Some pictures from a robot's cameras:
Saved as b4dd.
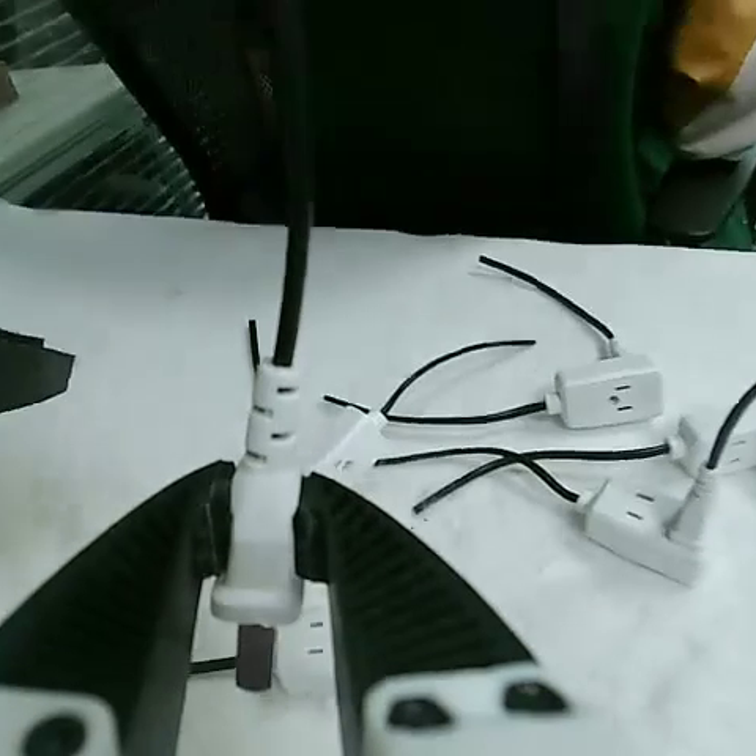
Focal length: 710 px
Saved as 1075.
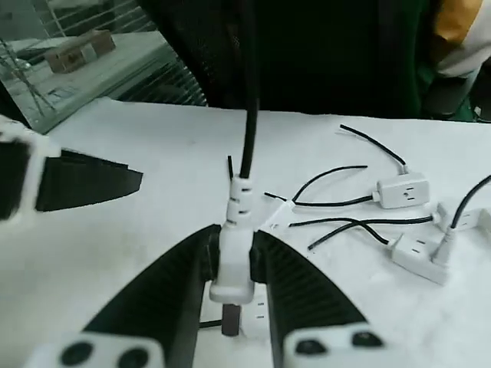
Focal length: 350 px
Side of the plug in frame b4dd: right.
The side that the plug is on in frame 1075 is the right.
